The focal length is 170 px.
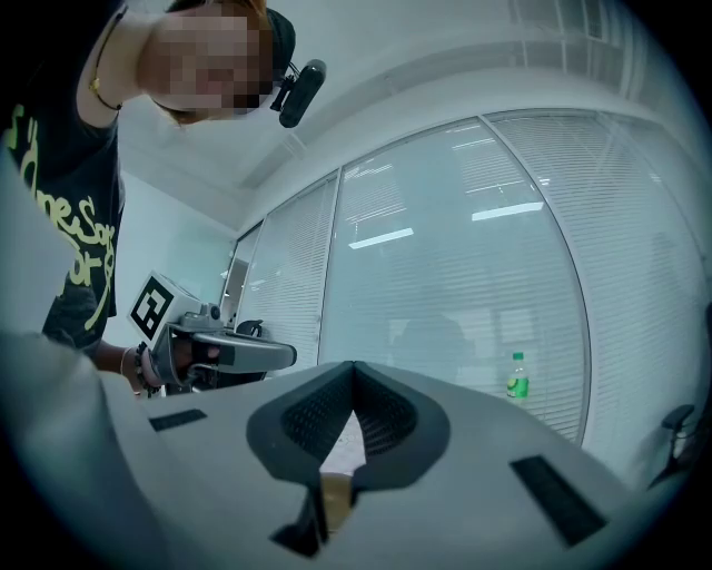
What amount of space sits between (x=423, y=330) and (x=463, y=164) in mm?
845

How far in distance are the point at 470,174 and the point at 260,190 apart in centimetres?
285.7

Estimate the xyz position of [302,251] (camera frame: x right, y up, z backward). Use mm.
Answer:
(-386, 219, -1122)

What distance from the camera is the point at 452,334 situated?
1.736 ft

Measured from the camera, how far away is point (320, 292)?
0.885 metres

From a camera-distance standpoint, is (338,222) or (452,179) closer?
(452,179)

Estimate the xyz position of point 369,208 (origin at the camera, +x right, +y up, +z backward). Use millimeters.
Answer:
(71, 419, -905)

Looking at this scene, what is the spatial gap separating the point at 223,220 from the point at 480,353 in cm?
316.1

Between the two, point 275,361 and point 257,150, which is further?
point 257,150

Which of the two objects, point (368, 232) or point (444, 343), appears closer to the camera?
point (444, 343)

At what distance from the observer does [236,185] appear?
2.302m

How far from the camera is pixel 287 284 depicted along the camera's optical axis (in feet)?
3.595

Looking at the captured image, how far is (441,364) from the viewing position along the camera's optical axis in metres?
0.515

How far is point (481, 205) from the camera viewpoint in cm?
58.0

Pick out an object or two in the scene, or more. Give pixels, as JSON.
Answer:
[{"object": "bowl", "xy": [333, 492]}]

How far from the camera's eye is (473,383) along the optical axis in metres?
0.442

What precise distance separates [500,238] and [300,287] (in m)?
1.040

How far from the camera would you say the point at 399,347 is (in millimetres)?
608
